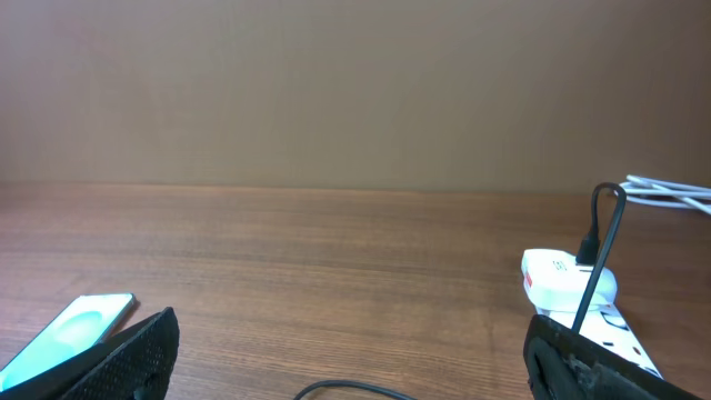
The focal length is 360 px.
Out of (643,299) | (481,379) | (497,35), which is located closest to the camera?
(481,379)

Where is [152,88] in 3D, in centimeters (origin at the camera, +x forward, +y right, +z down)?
(63.3, -35.2, -19.6)

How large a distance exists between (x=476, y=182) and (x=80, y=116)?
74.4 centimetres

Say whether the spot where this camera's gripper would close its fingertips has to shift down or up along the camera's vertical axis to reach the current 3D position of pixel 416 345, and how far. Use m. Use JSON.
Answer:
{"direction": "down", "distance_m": 0.097}

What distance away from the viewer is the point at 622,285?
382 mm

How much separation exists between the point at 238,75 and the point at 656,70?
62.2 cm

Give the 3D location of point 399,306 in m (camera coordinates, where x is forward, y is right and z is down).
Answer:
(0.370, 0.049, 0.110)

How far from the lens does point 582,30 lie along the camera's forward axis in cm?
49.3

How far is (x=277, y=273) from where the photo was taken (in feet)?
1.41

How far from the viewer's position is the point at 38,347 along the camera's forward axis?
1.088ft

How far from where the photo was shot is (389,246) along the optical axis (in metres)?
0.47

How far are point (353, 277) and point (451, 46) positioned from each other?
364mm

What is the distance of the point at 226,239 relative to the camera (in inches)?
20.02

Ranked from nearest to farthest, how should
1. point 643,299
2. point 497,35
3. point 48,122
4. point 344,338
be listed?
1. point 344,338
2. point 643,299
3. point 497,35
4. point 48,122

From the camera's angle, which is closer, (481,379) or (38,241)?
(481,379)

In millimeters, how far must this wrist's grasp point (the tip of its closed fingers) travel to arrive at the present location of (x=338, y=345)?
254

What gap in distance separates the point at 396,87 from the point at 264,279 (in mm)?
351

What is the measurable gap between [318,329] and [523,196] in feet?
1.37

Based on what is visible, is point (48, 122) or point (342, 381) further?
point (48, 122)

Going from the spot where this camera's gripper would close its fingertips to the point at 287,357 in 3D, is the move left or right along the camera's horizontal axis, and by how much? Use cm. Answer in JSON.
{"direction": "left", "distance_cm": 5.7}

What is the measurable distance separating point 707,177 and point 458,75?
408mm

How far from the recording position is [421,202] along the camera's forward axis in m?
0.59

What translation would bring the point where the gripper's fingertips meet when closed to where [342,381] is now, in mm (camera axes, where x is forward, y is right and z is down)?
(198, -7, 114)

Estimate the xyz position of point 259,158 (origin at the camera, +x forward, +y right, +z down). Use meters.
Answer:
(0.657, -0.169, -0.074)

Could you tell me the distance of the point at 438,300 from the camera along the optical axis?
376mm

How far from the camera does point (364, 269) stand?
0.43m

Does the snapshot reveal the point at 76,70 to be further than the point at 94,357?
Yes
